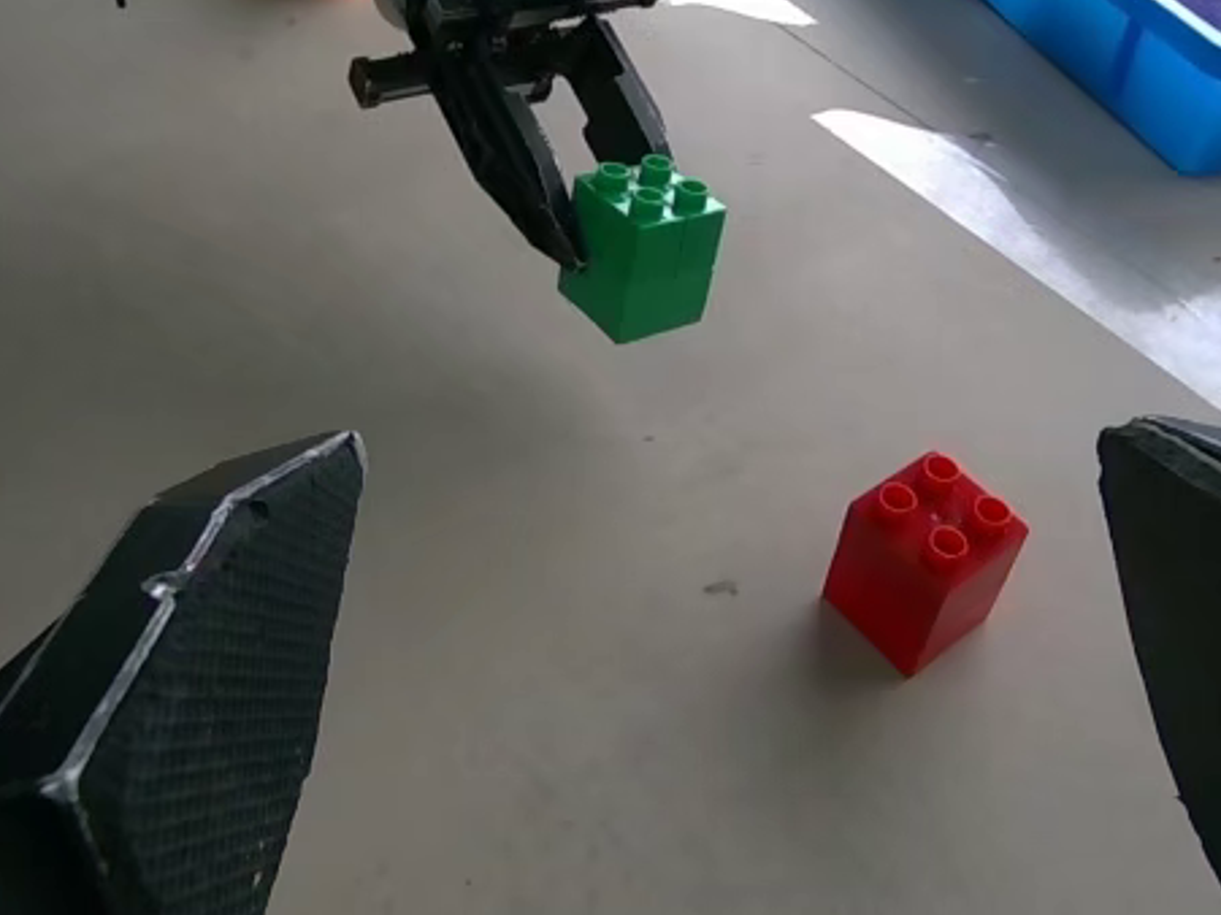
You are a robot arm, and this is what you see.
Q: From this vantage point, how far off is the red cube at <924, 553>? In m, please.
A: That's 0.230 meters.
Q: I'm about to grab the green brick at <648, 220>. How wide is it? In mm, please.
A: Probably around 35 millimeters.
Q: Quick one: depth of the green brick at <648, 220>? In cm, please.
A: It's 27.2 centimeters away.
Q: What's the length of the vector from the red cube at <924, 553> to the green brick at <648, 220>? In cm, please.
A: Somewhere around 10.5 centimeters.
